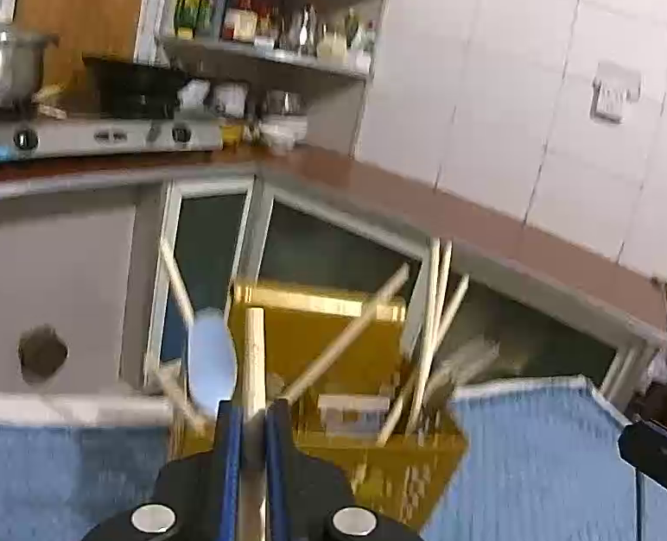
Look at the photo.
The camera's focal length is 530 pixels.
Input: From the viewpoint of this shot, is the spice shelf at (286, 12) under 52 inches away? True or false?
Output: false
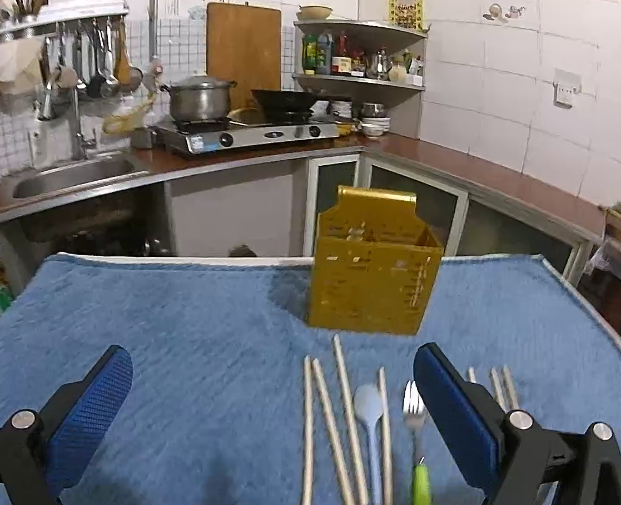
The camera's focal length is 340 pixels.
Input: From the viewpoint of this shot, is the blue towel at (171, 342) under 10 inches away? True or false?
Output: false
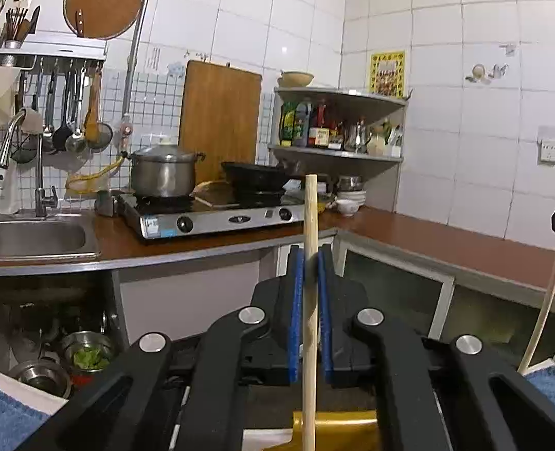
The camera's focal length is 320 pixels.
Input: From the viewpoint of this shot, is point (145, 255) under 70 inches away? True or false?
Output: true
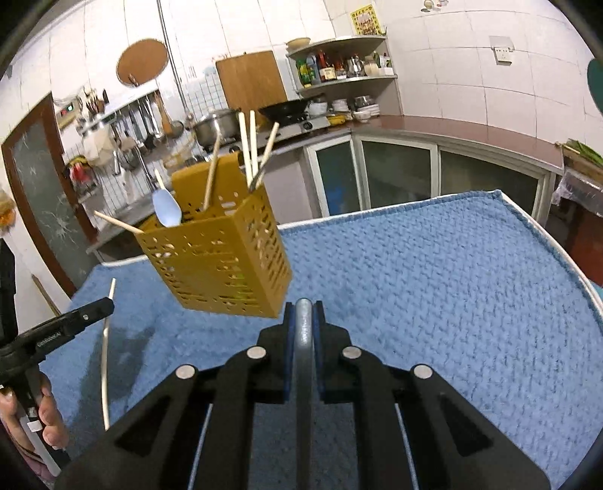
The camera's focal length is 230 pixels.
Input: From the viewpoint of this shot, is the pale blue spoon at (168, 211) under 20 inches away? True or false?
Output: true
